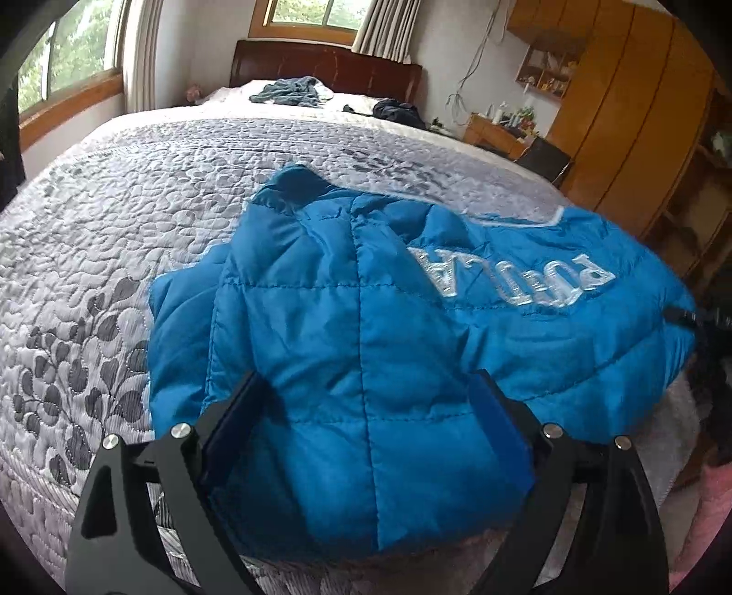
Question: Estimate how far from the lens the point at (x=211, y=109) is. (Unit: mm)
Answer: 496 millimeters

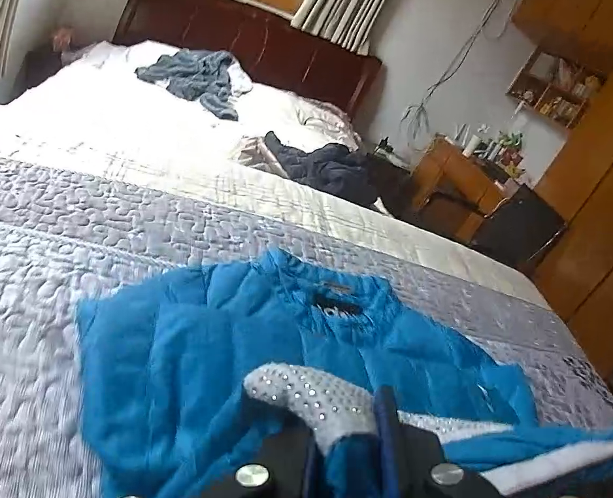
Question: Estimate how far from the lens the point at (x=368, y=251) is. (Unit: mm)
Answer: 671 millimeters

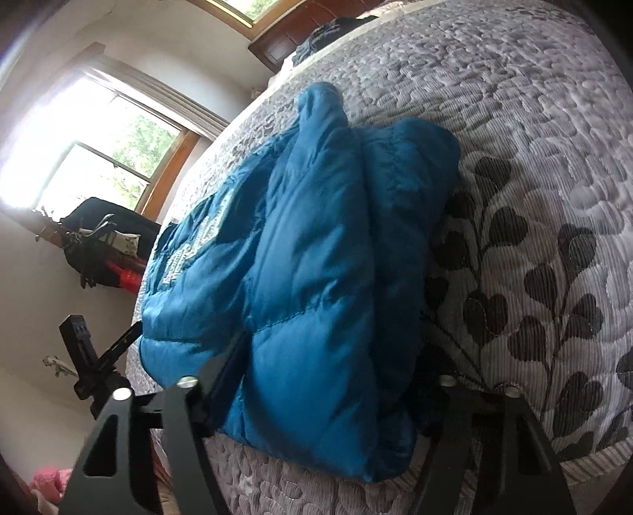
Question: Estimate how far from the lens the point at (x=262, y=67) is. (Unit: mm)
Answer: 2137 millimeters

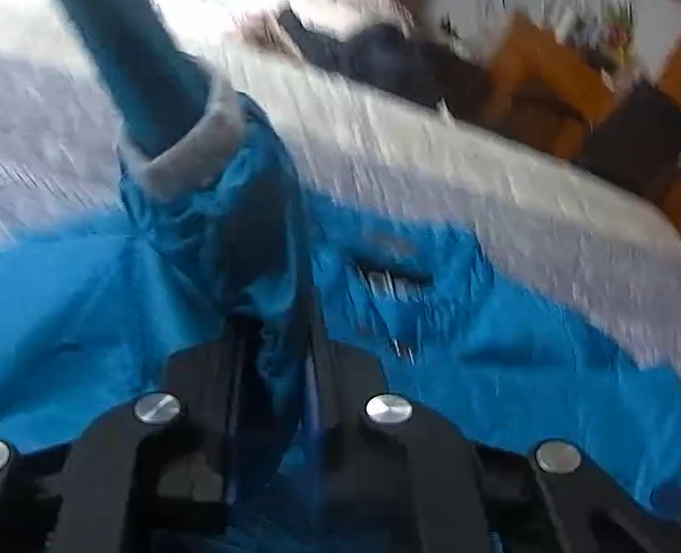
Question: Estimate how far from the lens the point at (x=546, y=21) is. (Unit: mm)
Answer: 2767 millimeters

